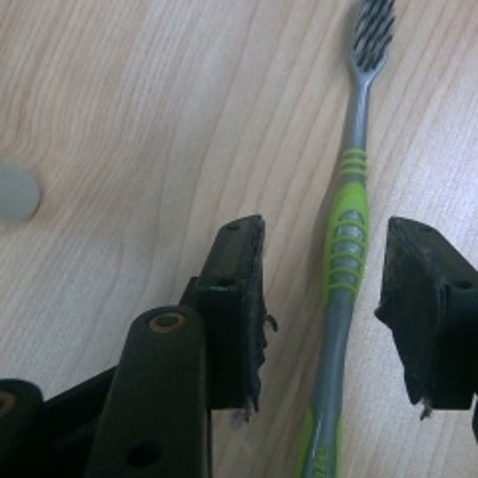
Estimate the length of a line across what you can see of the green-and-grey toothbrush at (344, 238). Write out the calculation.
Real size ≈ 1.2 cm
Endpoints: (328, 236), (367, 241)
Size in the image = √((367 − 328)² + (241 − 236)²) = 39 px
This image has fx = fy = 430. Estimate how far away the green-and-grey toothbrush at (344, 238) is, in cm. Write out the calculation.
Distance from the camera = focal length × real size / size in the image = 430 × 1.2 / 39 = 13.2 cm
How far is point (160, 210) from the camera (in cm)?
14.1
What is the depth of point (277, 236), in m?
0.141
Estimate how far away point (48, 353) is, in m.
0.137
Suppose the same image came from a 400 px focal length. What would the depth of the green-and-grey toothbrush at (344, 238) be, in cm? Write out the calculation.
Distance from the camera = focal length × real size / size in the image = 400 × 1.2 / 39 = 12.3 cm
